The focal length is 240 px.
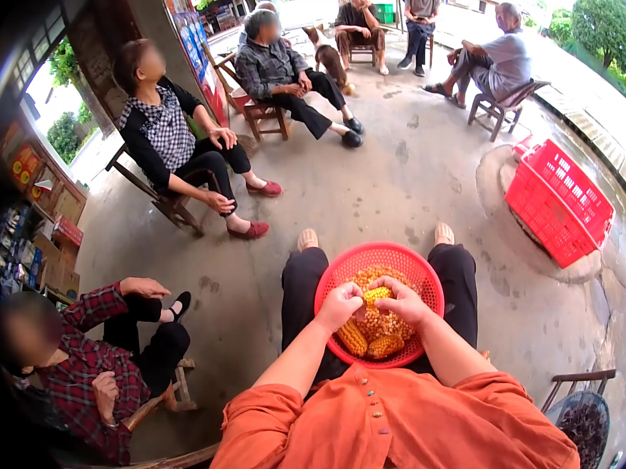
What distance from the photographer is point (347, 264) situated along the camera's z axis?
645mm

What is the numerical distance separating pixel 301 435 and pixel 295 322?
305 mm

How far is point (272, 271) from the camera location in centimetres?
111.9

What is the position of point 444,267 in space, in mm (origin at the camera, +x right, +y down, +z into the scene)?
(329, 85, 538)

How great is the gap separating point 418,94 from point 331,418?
7.885 feet

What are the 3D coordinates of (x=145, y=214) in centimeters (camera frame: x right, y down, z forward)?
(-130.9, -14.5, 153.8)

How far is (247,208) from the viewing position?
1.351 metres

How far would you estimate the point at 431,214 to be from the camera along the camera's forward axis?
1.122 meters

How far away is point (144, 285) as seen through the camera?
0.683 metres

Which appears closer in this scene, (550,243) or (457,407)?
(457,407)

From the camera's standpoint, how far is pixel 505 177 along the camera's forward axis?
111.2 cm

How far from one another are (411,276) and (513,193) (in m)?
0.936

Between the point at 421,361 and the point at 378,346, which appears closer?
the point at 421,361

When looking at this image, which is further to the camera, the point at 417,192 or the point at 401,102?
the point at 401,102

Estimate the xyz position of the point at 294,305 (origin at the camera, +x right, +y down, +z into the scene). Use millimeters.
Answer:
(-45, 168, 552)

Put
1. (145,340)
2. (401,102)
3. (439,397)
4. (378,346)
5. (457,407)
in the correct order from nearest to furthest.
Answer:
1. (457,407)
2. (439,397)
3. (378,346)
4. (145,340)
5. (401,102)

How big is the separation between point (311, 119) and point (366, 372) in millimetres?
1328

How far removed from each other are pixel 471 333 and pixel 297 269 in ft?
1.489

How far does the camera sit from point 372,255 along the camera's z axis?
0.634 meters

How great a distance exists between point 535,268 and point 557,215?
315 mm

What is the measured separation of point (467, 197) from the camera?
113.6cm

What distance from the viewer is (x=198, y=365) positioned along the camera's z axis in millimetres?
939

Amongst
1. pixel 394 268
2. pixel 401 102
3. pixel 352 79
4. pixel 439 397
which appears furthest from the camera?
pixel 352 79
